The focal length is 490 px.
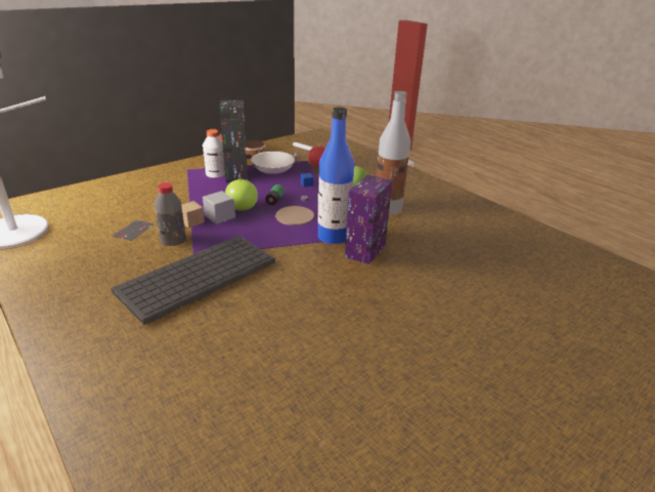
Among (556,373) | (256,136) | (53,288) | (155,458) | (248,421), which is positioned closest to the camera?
(155,458)

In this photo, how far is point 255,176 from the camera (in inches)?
56.30

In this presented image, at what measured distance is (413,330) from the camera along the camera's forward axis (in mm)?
880

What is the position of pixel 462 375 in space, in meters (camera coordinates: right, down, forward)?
(0.219, 0.211, 0.790)

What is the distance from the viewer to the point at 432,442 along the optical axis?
0.682m

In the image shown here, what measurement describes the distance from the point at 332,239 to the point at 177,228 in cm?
34.7

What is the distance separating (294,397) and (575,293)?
62.6cm

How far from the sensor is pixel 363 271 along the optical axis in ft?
3.399

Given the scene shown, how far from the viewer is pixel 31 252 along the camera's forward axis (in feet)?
3.461

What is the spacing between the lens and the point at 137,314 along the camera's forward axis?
2.854 feet

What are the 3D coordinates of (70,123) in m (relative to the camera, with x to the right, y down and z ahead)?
(-0.773, -0.367, 1.457)

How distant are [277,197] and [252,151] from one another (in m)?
0.333

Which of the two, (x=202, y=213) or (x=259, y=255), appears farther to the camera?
(x=202, y=213)

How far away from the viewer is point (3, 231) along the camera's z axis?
110.0 centimetres

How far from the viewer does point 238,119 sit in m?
1.297

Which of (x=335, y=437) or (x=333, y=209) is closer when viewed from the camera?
(x=335, y=437)

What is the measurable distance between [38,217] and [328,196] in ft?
2.292
